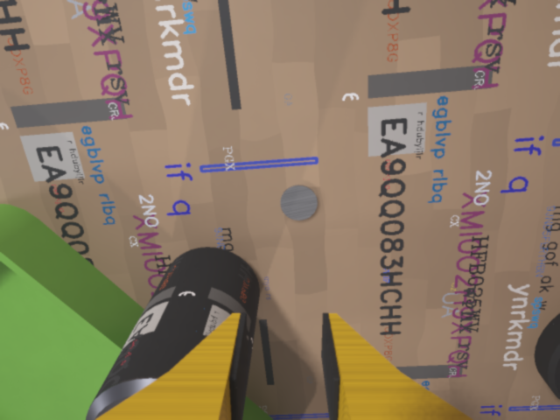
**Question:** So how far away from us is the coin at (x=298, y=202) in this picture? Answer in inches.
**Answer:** 10.1 in

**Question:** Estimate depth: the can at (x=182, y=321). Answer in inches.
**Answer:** 7.7 in

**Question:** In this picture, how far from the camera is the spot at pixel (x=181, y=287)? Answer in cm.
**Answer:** 22.5 cm

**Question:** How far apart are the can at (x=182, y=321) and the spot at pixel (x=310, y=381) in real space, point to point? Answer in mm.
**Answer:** 158 mm

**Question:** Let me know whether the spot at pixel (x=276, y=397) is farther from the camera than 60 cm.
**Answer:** no

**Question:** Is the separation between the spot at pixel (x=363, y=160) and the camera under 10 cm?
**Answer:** no

